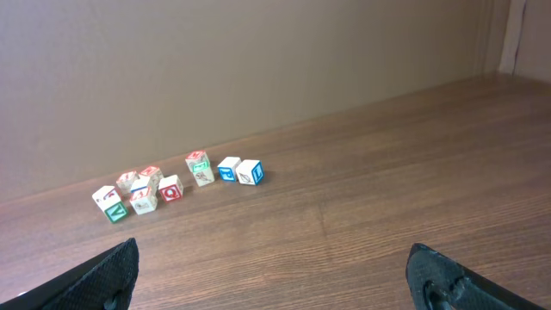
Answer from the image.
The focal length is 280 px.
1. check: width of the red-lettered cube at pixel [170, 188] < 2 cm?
no
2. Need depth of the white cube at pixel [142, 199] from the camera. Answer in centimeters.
44.7 cm
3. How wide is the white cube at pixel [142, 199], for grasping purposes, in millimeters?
38 mm
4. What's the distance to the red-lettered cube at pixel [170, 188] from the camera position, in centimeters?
46.1 cm
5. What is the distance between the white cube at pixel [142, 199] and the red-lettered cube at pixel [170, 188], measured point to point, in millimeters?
46 mm
